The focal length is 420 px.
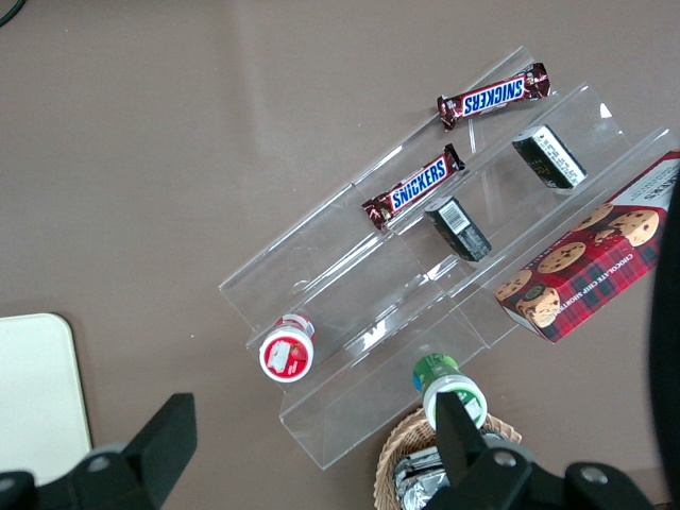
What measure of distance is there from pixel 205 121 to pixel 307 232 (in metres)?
0.203

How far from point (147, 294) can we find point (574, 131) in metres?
0.609

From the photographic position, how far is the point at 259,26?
56.0cm

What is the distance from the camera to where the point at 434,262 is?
598 millimetres

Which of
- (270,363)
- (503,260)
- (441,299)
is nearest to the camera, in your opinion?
(270,363)

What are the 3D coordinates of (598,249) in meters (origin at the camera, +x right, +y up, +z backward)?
(0.221, 0.002, -0.372)

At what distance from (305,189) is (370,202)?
4.33 inches

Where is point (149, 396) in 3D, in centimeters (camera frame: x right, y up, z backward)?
(-28.3, -20.8, -60.8)

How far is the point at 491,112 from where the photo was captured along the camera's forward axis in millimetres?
565

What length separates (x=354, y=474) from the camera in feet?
2.041

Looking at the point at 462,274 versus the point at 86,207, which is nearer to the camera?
the point at 462,274

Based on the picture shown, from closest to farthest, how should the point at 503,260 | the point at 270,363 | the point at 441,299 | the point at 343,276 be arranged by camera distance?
1. the point at 270,363
2. the point at 441,299
3. the point at 503,260
4. the point at 343,276

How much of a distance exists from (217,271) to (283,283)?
93 millimetres

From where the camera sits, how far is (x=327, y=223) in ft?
1.910

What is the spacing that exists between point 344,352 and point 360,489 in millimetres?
211

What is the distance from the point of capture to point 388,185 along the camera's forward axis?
57.7 centimetres

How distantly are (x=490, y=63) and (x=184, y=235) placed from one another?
47.7 centimetres

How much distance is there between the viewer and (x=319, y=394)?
1.677 ft

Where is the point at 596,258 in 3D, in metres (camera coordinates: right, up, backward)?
(0.215, -0.006, -0.365)

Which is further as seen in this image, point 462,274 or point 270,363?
point 462,274

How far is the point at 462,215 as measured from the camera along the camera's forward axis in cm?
41.9

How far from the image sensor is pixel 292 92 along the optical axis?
570 millimetres

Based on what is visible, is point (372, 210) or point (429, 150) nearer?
point (372, 210)
